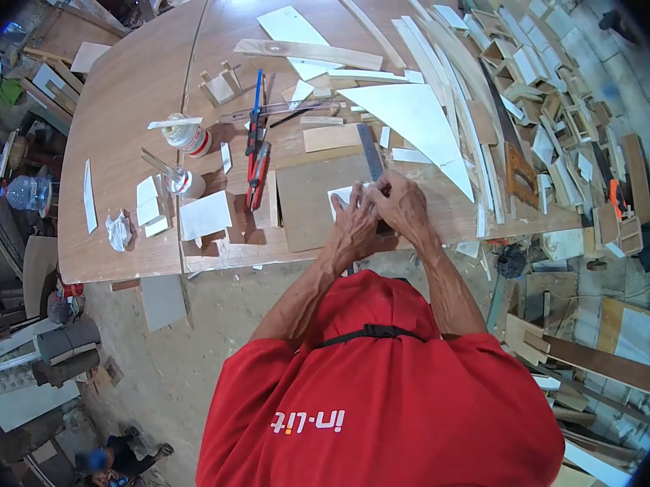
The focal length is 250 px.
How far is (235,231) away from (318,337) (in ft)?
1.009

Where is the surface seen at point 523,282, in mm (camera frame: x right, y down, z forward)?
(1333, 248, 1266)

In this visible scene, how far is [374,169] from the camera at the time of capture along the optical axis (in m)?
0.515

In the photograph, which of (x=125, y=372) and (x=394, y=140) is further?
(x=125, y=372)

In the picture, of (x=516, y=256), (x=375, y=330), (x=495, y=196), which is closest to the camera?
(x=375, y=330)

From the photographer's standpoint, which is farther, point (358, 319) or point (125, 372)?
point (125, 372)

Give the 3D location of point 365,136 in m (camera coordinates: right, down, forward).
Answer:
(0.092, -0.241, 0.518)

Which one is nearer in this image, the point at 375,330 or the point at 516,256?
the point at 375,330

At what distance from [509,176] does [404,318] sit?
419 mm

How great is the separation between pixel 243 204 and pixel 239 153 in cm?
12.6

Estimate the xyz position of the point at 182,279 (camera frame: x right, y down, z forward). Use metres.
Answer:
(-0.866, 0.212, 1.338)

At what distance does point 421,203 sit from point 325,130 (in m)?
0.288

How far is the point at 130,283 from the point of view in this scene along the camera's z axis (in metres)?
0.838

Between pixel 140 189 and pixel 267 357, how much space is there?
1.865ft

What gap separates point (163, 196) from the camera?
1.847 feet

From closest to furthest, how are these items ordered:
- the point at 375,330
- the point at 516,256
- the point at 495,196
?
the point at 375,330 → the point at 495,196 → the point at 516,256

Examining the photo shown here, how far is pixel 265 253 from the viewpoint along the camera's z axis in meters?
0.550

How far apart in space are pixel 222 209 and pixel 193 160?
19.2 cm

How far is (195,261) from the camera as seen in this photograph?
560mm

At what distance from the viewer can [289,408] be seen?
207 millimetres

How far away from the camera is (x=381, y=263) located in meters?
1.308

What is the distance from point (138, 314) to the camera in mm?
1384

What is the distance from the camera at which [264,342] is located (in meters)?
0.332
